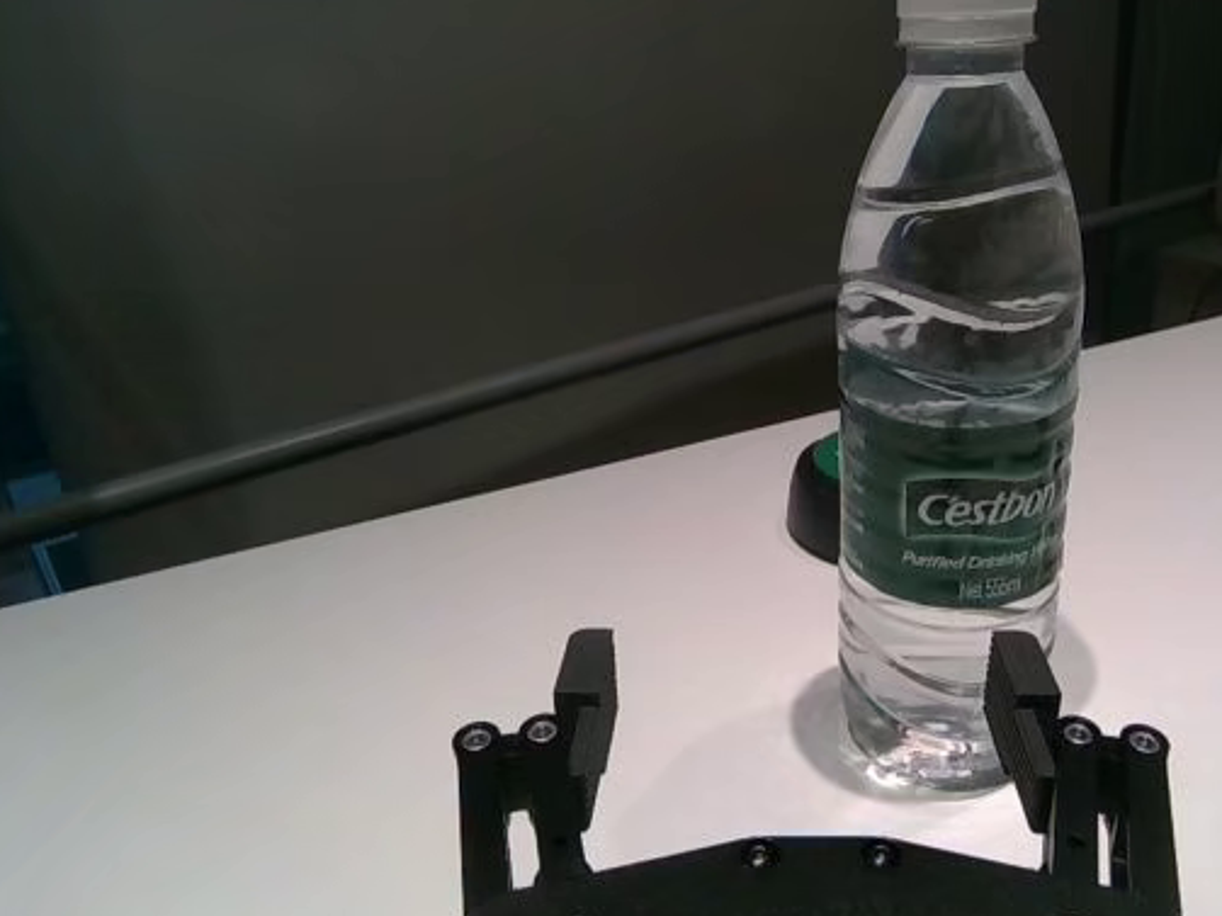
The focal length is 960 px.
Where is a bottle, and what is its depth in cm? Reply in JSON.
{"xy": [963, 377], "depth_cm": 23.4}
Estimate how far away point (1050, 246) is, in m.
0.230
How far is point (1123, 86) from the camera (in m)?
1.250
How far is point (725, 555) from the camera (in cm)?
41.7
